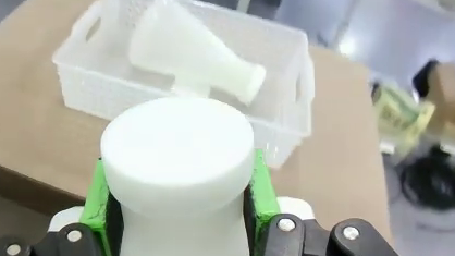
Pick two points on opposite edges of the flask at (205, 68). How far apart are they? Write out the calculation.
Actual size ≈ 17.2 cm
Edges: (137, 20), (250, 101)
Size in pixels = √((250 − 137)² + (101 − 20)²) = 139 px
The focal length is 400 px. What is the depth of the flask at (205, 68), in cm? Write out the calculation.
Distance from the camera = focal length × actual size ÷ size in pixels = 400 × 17.2 ÷ 139 = 49.5 cm
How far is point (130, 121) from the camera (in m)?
0.139
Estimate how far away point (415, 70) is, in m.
2.464
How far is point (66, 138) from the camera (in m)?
0.427
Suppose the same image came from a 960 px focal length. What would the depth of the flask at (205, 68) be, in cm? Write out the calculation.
Distance from the camera = focal length × actual size ÷ size in pixels = 960 × 17.2 ÷ 139 = 118.8 cm
